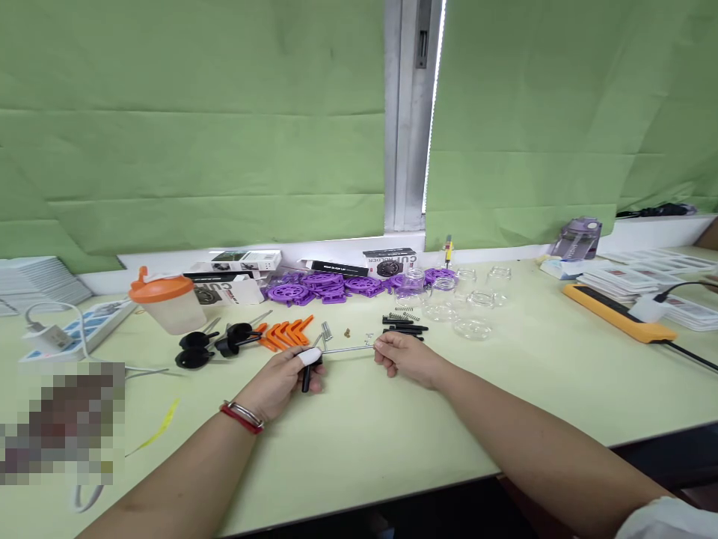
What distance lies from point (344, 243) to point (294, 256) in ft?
0.502

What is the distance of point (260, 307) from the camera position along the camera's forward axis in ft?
1.955

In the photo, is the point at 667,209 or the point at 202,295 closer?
the point at 202,295

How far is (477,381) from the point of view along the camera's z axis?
292 mm

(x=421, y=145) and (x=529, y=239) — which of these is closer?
(x=421, y=145)

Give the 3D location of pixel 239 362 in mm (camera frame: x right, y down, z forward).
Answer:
(-202, 211, 424)

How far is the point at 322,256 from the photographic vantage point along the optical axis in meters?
0.681

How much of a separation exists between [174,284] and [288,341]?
0.819ft

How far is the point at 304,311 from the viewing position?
1.841 ft

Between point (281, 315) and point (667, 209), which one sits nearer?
point (281, 315)

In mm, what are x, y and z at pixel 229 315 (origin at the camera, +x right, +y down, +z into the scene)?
(-291, 138, 564)

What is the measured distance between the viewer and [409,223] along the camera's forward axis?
2.492 ft

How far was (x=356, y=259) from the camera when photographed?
0.684 metres

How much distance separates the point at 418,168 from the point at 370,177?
0.220 m

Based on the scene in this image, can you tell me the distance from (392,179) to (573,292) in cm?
60.5

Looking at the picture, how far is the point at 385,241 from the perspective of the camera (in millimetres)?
672

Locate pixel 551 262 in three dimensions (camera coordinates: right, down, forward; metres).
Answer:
(0.596, -0.028, 0.699)

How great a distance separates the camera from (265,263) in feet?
1.945

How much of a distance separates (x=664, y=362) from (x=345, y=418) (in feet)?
1.735

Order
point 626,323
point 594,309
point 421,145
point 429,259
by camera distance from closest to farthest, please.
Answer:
1. point 626,323
2. point 594,309
3. point 421,145
4. point 429,259

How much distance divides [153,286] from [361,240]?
44.5 cm

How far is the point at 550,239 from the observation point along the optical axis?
2.582ft

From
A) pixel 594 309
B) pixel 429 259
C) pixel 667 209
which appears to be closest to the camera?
pixel 594 309
